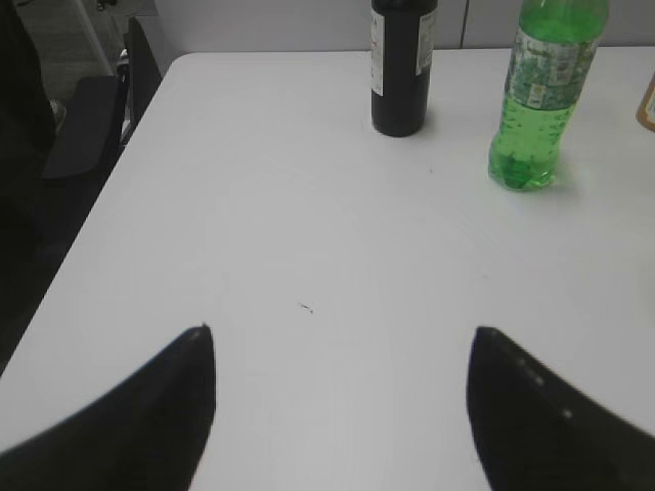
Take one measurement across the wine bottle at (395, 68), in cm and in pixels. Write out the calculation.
Real size ≈ 5.6 cm
Edge pixels: (372, 68), (430, 68)
Size in the image = 430 - 372 = 58 px
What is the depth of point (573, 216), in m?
0.446
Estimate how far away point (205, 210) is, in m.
0.456
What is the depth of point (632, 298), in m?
0.387
